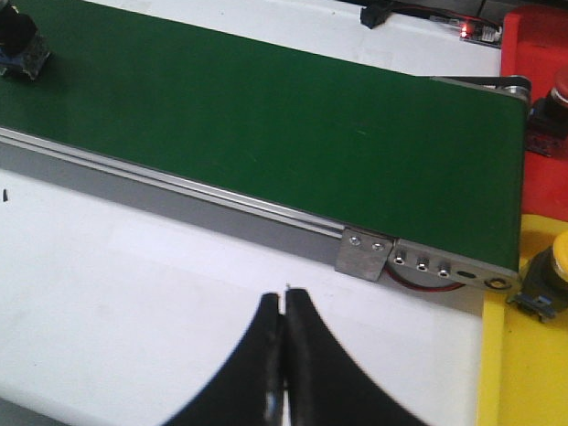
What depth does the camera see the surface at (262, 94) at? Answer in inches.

The camera is 13.9 inches from the surface at (262, 94).

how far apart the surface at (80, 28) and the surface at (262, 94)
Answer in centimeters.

Close to 17.4 centimeters.

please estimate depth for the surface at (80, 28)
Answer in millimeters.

387 millimeters or so.

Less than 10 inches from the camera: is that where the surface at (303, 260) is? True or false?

false

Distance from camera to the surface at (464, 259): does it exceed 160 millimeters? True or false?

true

